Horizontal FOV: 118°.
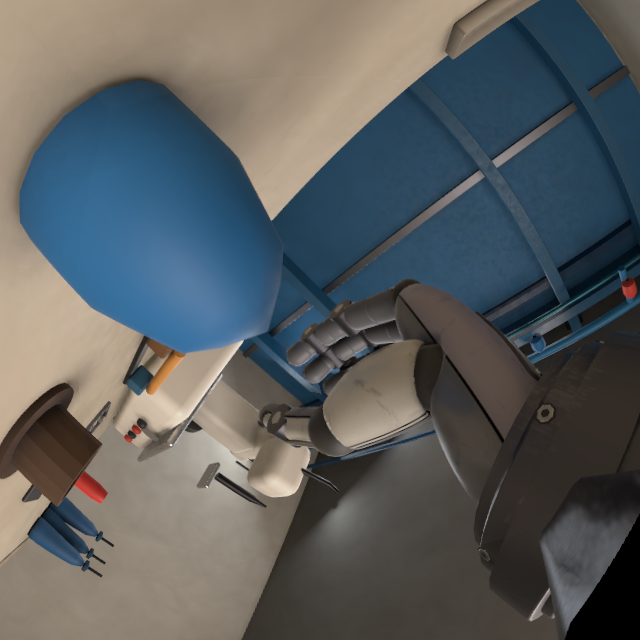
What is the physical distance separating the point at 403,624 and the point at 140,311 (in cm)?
254.4

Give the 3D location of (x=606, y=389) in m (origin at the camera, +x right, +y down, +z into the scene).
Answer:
(0.043, 0.010, 0.032)

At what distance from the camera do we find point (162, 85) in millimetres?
87

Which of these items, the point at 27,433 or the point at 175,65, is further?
the point at 27,433

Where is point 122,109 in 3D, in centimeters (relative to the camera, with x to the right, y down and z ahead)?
(-6.3, -6.7, 6.9)

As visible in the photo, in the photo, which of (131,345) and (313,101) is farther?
(131,345)

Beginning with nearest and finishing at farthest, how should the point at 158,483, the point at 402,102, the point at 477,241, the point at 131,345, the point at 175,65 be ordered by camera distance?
the point at 175,65
the point at 131,345
the point at 402,102
the point at 477,241
the point at 158,483

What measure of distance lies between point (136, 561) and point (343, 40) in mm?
3430

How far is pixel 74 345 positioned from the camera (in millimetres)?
230

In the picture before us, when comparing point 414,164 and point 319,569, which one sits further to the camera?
point 319,569

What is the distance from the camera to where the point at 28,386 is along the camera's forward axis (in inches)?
6.91

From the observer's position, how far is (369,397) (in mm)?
81

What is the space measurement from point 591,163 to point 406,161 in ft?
4.917

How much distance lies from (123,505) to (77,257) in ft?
10.520

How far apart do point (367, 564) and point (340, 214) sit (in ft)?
9.700

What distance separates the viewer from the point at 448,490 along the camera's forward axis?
82.89 inches

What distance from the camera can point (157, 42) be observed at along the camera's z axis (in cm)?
6.9

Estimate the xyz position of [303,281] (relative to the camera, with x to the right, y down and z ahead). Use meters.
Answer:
(-0.145, -0.338, 2.712)

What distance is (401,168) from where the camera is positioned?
81.54 inches

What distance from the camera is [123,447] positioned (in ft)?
7.934

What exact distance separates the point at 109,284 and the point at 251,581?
12.309ft

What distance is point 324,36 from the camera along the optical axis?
147 mm

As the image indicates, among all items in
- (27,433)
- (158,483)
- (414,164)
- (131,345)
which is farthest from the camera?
(158,483)
